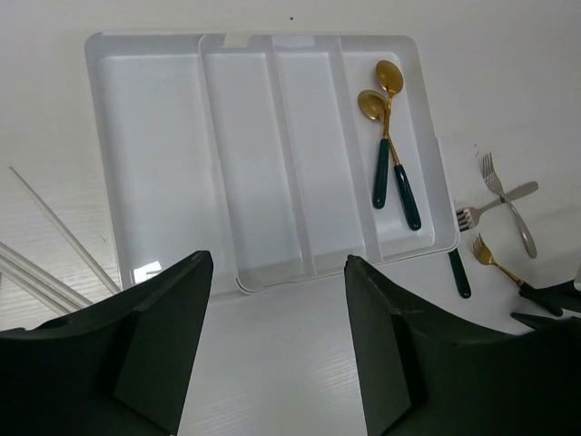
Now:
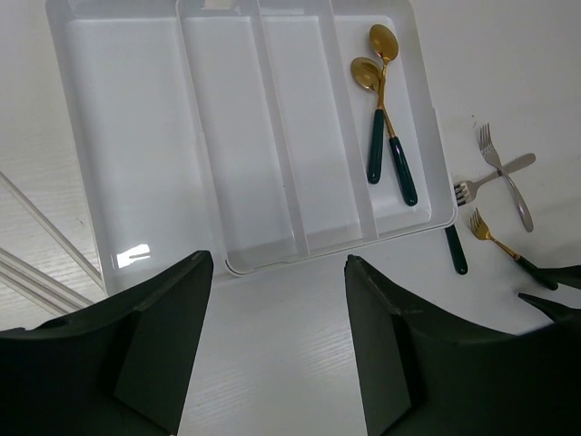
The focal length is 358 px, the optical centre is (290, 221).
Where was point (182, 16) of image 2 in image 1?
[203, 53]
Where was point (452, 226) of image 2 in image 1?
[455, 250]
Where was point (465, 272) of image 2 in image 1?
[468, 295]
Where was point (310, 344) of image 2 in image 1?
[315, 362]
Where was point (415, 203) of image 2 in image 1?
[418, 227]
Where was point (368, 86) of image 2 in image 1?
[374, 117]
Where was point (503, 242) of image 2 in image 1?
[506, 267]
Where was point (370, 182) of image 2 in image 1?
[375, 206]
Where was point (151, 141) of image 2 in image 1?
[170, 165]
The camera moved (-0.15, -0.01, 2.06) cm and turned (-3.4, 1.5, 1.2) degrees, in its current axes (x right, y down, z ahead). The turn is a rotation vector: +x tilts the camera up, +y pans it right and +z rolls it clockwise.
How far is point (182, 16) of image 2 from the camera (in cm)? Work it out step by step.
Same point in image 1: (203, 53)
Lens distortion: small
Corrected for the turn = (203, 53) rotated by (3.4, -1.5, -1.2) degrees = (186, 27)
Disparity in y = 27 − 16 = 11 px
Pixels from centre = 27 − 221 = -194 px
Depth = (focal length × move down − pixels from centre × move ahead) / disparity = (358 × (-0.01) − (-194) × 2.06) / 11 = (-3.58 − (-399.64)) / 11 = 396.06 / 11 = 36.0 cm
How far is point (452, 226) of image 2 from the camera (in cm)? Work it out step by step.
Same point in image 1: (455, 250)
Lens distortion: small
Corrected for the turn = (455, 250) rotated by (3.4, -1.5, -1.2) degrees = (444, 225)
Disparity in x = 444 − 452 = -8 px, too small to triangulate
Estimated depth ≈ 44.5 cm
